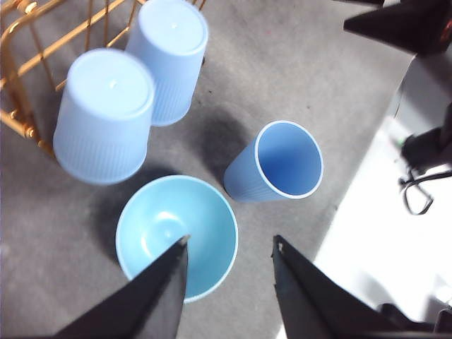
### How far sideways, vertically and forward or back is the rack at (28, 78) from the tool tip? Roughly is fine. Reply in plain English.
9 inches left, 2 inches up and 10 inches forward from the fingertips.

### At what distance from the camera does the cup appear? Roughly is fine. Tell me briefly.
The camera is 15 inches from the cup.

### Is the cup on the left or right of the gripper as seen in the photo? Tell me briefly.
The cup? right.

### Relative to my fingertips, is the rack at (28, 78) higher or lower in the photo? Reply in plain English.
The rack at (28, 78) is higher in the photo.

